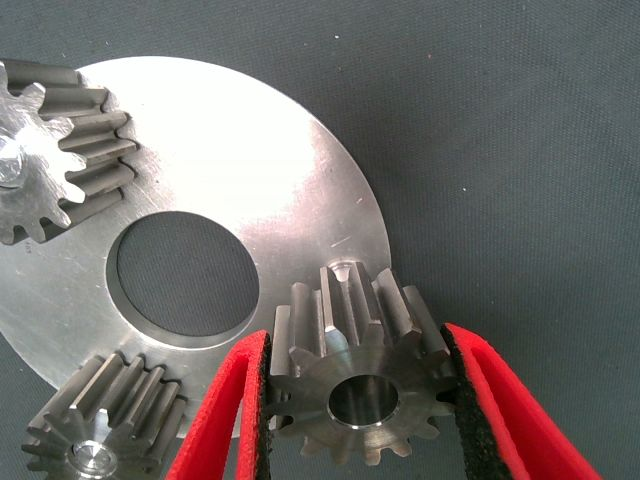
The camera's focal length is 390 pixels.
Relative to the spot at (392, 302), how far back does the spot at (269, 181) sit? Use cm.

3 cm

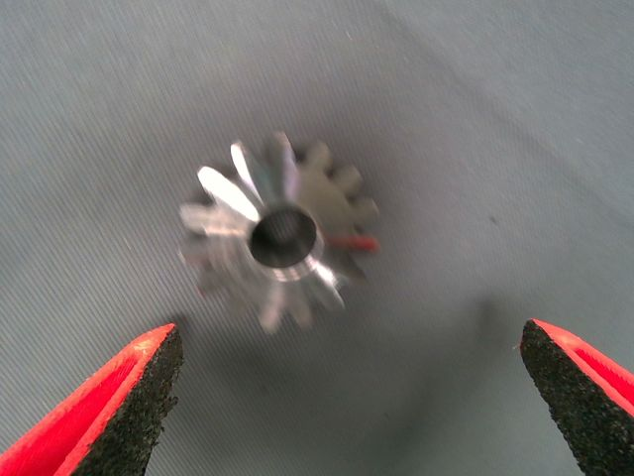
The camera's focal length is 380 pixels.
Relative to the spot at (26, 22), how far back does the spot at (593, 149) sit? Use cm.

4 cm

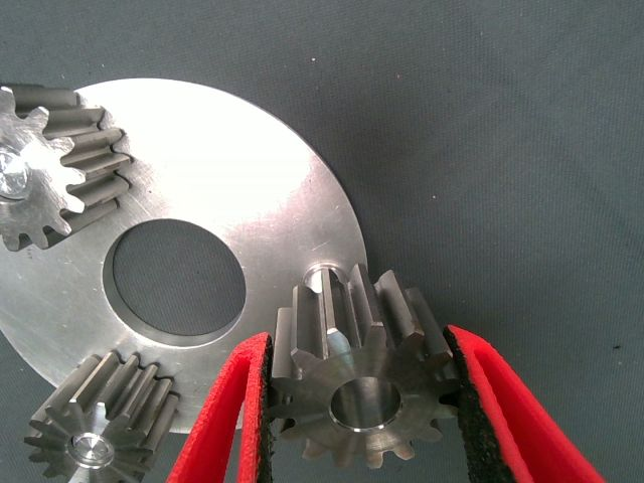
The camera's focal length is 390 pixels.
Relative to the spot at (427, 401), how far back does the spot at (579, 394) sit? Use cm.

9 cm

